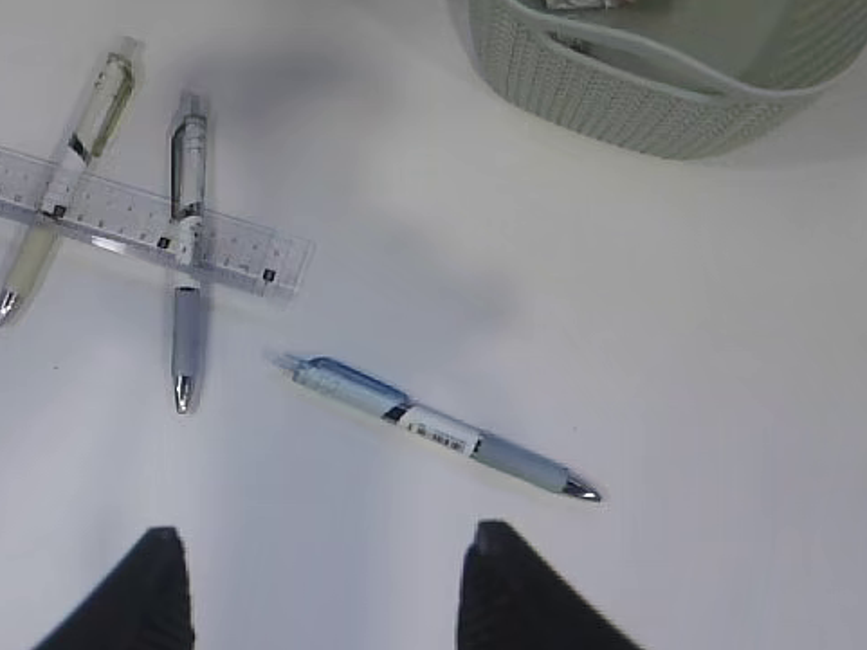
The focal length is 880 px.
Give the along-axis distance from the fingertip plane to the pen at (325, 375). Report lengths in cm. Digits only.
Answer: 24.4
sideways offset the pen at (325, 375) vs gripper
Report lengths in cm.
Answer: 0.7 to the right
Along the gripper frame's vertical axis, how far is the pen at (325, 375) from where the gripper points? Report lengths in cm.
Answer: 8.8 down
